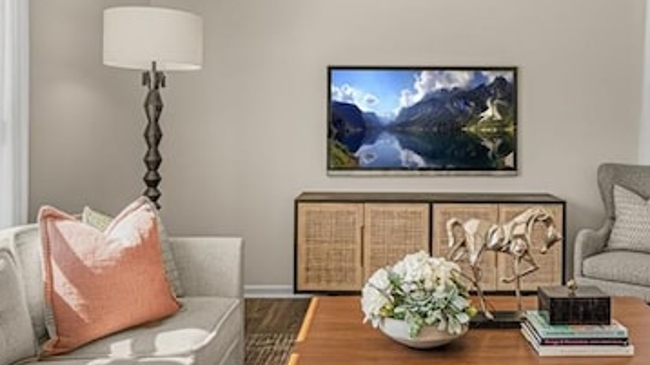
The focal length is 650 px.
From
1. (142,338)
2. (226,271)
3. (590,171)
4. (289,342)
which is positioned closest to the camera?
(142,338)

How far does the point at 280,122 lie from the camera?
4660 millimetres

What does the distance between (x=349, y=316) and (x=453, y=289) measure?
563 mm

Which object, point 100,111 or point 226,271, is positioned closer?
point 226,271

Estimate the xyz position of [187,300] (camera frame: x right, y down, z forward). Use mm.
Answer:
(-562, 492, 2835)

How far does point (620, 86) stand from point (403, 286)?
3162mm

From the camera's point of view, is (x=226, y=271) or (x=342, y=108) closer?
(x=226, y=271)

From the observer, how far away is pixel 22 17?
9.52ft

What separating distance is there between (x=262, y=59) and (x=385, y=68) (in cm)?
88

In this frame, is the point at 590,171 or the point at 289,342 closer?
the point at 289,342

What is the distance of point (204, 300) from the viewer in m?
2.82

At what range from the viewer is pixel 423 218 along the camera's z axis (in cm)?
413

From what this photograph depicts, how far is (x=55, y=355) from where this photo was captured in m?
2.30

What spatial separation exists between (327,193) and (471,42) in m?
1.47

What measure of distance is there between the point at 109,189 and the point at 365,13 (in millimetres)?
2043

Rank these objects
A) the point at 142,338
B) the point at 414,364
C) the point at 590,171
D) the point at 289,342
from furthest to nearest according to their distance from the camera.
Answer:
1. the point at 590,171
2. the point at 289,342
3. the point at 142,338
4. the point at 414,364

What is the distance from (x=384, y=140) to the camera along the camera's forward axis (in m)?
4.58

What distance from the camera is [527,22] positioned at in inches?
175

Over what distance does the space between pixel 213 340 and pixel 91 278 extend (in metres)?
0.47

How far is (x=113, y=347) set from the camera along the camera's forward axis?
2312 millimetres

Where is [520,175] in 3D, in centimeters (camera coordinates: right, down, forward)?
(140, -5, 452)

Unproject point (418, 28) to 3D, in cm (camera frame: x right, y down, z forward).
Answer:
(67, -110, 451)

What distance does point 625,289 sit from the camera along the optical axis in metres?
3.54
